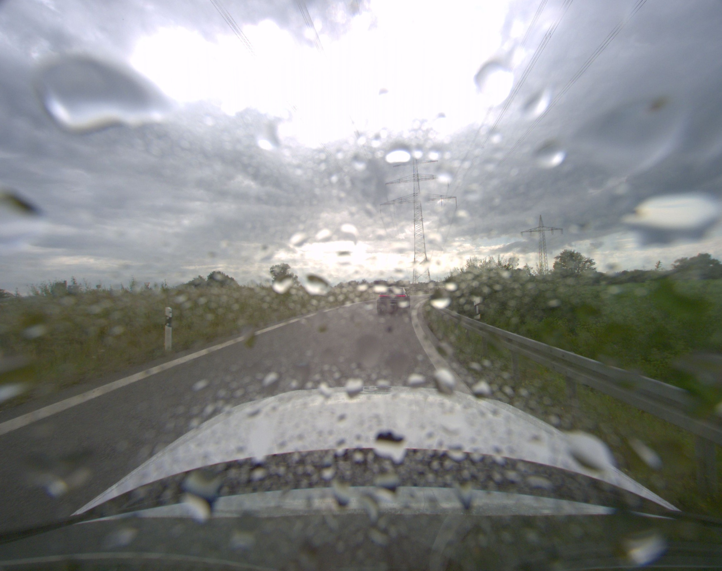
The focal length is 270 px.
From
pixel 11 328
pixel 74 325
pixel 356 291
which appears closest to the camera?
pixel 11 328

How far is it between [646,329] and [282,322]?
11.6 meters

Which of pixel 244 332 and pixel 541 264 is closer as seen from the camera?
pixel 244 332

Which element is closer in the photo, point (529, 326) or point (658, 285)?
point (658, 285)

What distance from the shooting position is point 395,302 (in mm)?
14381

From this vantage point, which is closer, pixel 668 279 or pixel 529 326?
pixel 668 279

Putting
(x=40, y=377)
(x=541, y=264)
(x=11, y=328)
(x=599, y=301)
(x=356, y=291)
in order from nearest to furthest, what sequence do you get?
1. (x=40, y=377)
2. (x=11, y=328)
3. (x=599, y=301)
4. (x=541, y=264)
5. (x=356, y=291)

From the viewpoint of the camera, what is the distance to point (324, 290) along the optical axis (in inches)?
1282

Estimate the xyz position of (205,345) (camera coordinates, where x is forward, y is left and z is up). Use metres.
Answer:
(6.73, 4.00, -1.51)

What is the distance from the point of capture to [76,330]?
28.3ft

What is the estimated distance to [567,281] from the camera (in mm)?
11849

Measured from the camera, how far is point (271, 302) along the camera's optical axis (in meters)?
21.0

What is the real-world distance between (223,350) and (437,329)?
642 centimetres

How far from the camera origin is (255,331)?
8798 millimetres

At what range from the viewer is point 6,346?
697cm

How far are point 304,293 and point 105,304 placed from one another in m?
18.7

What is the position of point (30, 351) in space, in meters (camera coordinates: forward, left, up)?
(7.24, 8.99, -1.78)

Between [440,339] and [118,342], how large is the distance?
1054 cm

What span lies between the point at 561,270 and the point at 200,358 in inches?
552

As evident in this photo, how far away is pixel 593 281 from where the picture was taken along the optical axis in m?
12.3

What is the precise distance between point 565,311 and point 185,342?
14369mm

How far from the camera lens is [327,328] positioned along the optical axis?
9.74 metres

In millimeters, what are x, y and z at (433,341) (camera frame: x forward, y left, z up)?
(7382, -1854, -1549)
